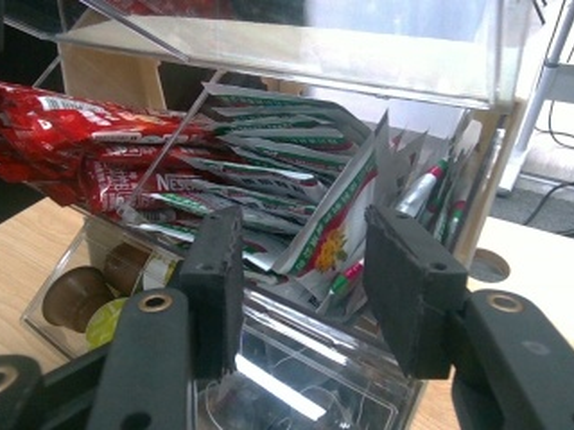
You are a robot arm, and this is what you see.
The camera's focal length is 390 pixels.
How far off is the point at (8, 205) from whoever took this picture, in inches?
40.8 in
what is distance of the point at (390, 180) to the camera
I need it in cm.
17.1 cm
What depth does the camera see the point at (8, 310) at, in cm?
38.4 cm
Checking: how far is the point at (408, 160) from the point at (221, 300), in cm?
13.1 cm
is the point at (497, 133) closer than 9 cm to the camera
no
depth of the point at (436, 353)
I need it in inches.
3.0 in
